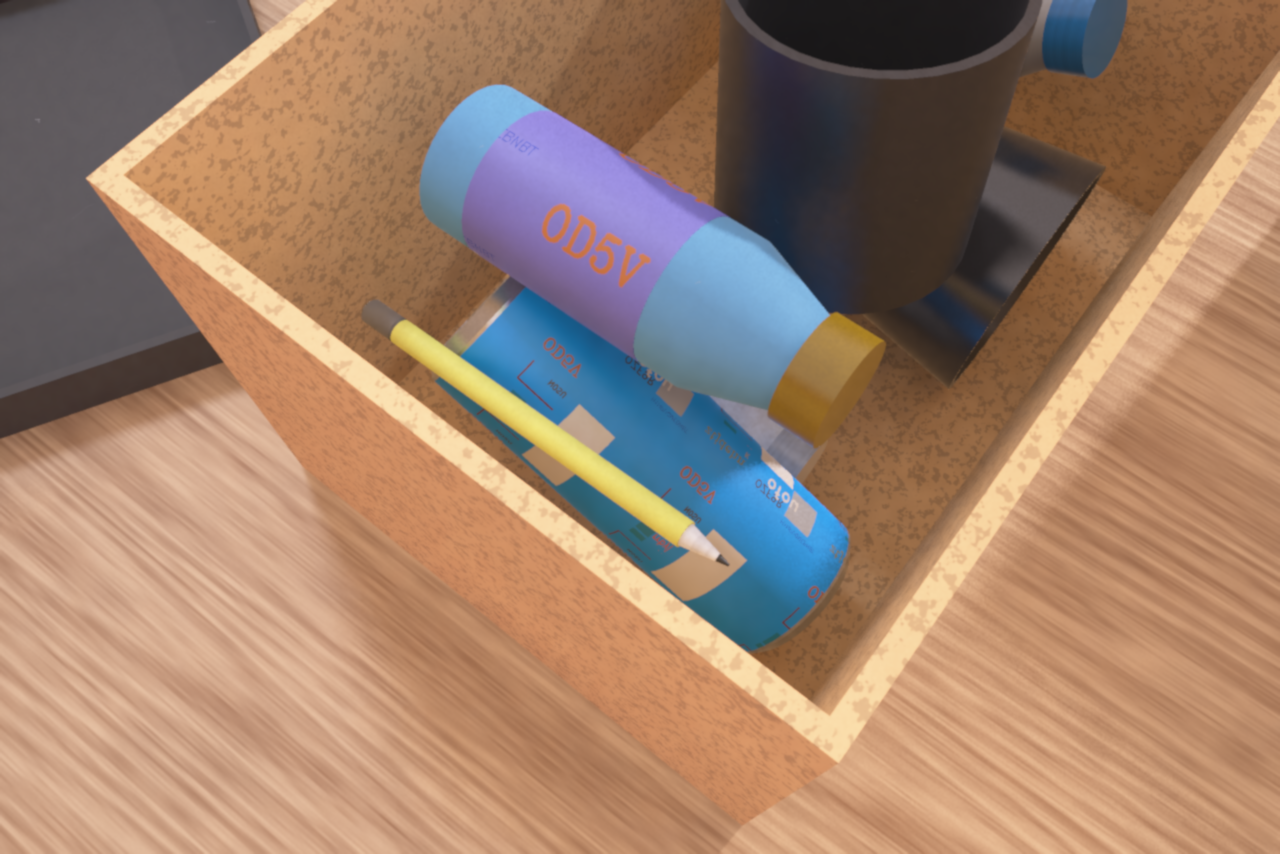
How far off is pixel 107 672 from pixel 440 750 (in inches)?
4.61

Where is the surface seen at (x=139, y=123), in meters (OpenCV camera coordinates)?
(-0.212, -0.129, 0.448)

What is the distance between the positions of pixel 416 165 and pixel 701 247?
0.121 meters

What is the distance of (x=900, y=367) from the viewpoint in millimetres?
405

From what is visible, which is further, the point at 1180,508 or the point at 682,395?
the point at 1180,508

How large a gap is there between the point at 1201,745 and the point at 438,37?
32.9cm

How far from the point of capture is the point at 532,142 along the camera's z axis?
0.260m

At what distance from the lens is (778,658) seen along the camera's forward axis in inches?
14.12

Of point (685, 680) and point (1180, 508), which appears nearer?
point (685, 680)

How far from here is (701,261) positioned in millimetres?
243

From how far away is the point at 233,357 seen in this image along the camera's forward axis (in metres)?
0.293

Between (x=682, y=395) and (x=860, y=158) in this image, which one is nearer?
(x=860, y=158)

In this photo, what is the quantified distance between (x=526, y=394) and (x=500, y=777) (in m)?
0.135

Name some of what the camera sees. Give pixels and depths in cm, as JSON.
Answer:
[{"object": "bottle", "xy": [643, 263], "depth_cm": 24.6}]

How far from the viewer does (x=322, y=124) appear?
278 mm

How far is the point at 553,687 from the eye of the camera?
35.7cm

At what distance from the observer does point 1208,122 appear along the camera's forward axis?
38.6 centimetres

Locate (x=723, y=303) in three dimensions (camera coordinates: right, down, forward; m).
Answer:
(0.019, -0.028, 0.241)
